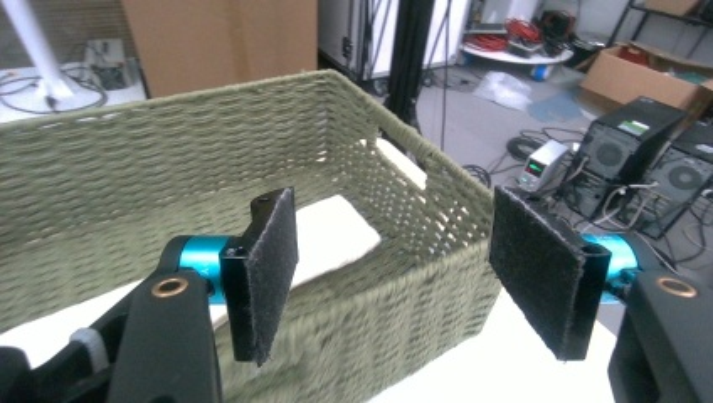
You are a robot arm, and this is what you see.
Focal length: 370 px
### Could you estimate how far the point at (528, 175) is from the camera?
~145.9 centimeters

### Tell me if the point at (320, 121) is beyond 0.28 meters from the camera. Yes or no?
yes

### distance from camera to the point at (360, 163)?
~38.1 centimeters

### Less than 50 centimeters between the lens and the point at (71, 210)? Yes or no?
yes

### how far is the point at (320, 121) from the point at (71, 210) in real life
~25.0 centimeters

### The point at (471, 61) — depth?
~267.2 centimeters

